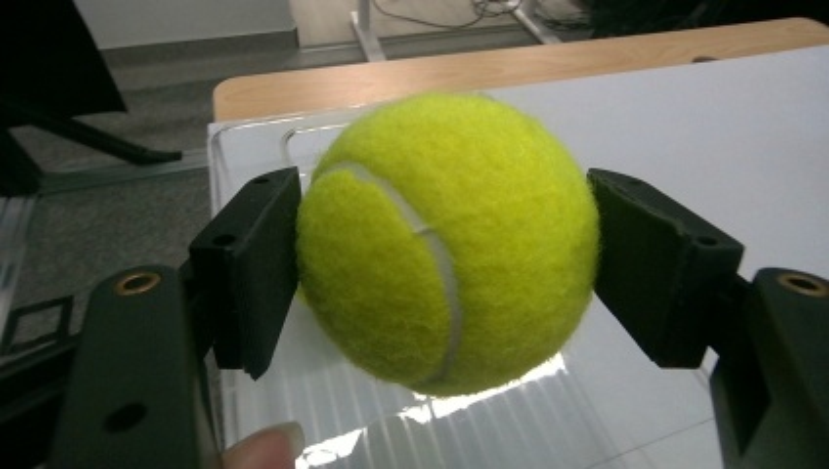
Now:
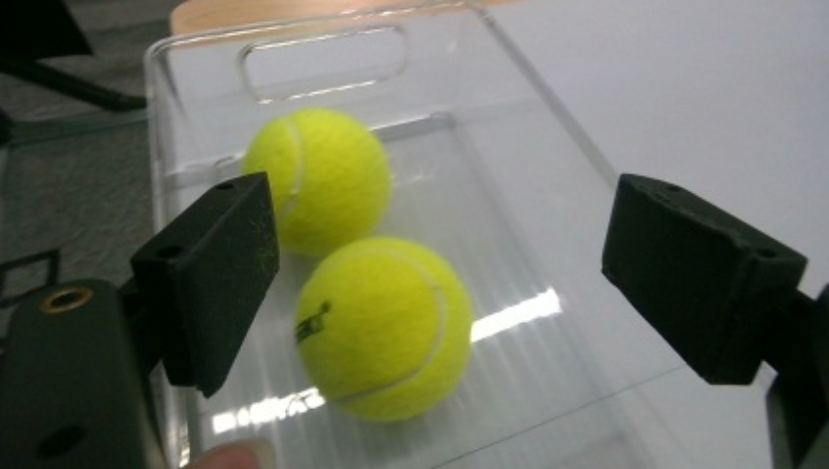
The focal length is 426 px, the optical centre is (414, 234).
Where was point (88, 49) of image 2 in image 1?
[123, 106]
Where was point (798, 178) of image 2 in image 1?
[785, 251]
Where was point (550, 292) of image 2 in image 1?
[557, 354]
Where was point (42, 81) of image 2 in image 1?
[76, 136]
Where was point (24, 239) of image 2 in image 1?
[40, 285]
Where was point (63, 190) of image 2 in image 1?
[83, 238]
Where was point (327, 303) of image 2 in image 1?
moved
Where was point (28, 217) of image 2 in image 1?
[47, 264]
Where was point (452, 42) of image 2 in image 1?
hidden
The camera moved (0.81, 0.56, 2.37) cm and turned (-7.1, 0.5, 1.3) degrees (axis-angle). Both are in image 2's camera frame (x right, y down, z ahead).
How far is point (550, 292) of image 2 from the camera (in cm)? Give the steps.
In image 1: (557, 354)
Lens distortion: small
Without the rotation = (557, 354) rotated by (7.1, -0.5, -1.3) degrees = (551, 295)
Disparity in y = 295 - 292 = 3 px, too small to triangulate
Estimated depth ≈ 21.1 cm
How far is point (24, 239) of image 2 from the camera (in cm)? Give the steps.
In image 1: (40, 285)
Lens distortion: small
Without the rotation = (40, 285) rotated by (7.1, -0.5, -1.3) degrees = (37, 241)
Disparity in x = 37 - 24 = 13 px
Pixels from centre = 37 - 414 = -377 px
Depth = (focal length * move right - pixels from centre * move ahead) / disparity = (426 * 0.81 - (-377) * 2.37) / 13 = (345.06 - (-893.49)) / 13 = 1238.55 / 13 = 95.3 cm
